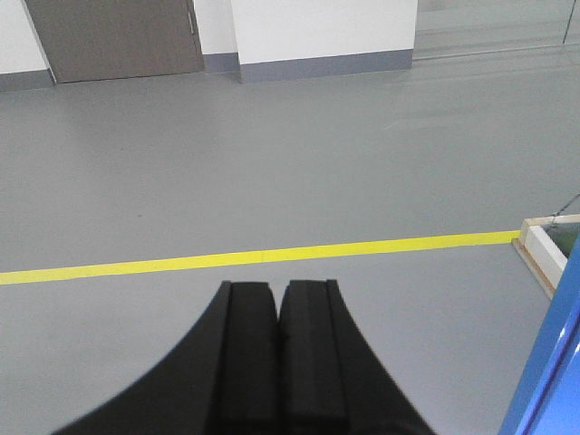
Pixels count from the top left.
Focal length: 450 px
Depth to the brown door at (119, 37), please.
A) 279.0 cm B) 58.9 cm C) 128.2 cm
A
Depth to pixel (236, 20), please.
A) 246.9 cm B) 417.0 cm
A
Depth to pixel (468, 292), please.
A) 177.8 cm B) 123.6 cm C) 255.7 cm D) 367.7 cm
B
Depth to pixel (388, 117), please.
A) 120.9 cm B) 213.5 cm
B
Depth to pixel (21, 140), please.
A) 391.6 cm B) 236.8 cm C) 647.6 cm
B
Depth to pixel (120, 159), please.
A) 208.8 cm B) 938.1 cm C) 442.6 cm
A
